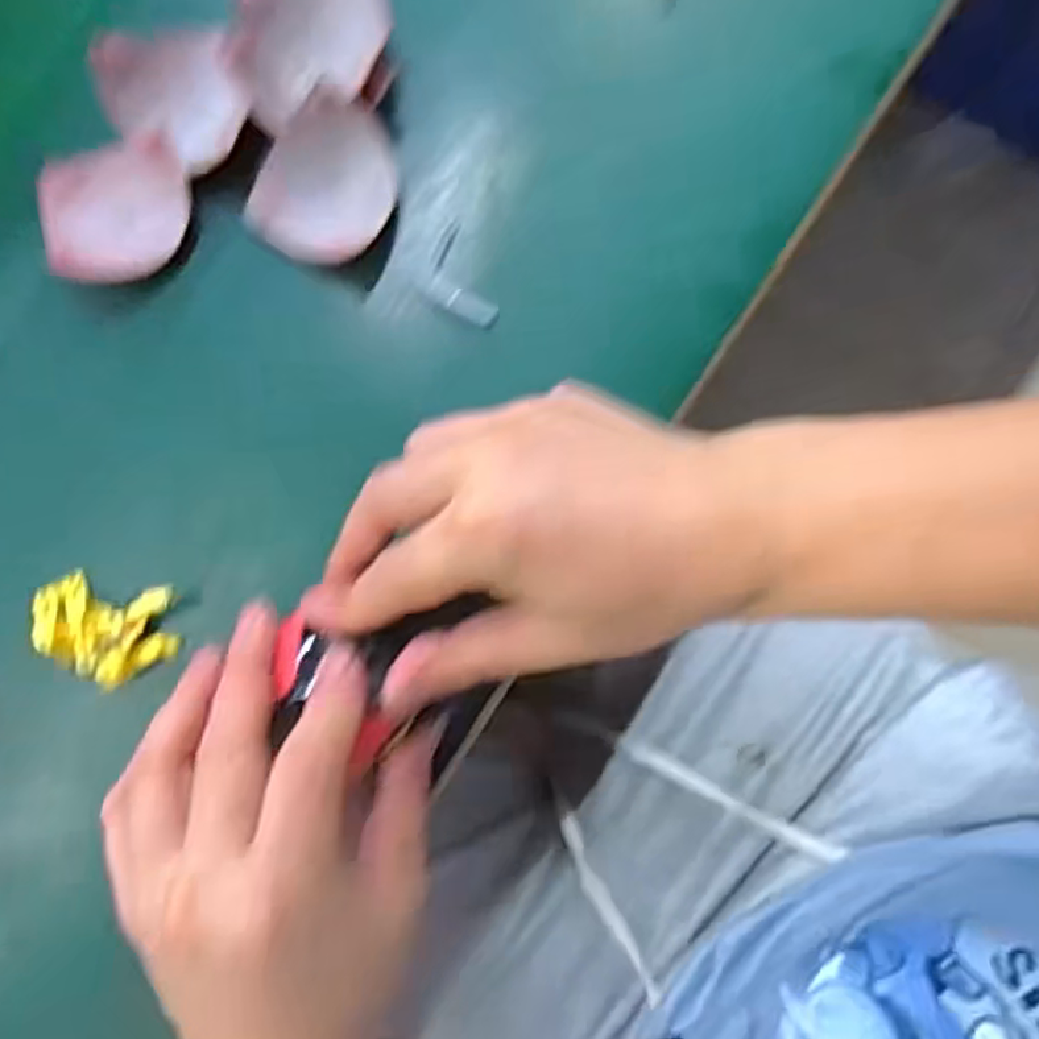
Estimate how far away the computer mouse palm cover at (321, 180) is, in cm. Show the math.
Opposite edges: (321, 96), (321, 266)
Physical size ≈ 6.8 cm
Size in pixels = 266 - 96 = 170 px
Focal length ≈ 840 px
Distance from the camera = focal length * physical size / size in pixels = 840 * 6.8 / 170 = 33.6 cm
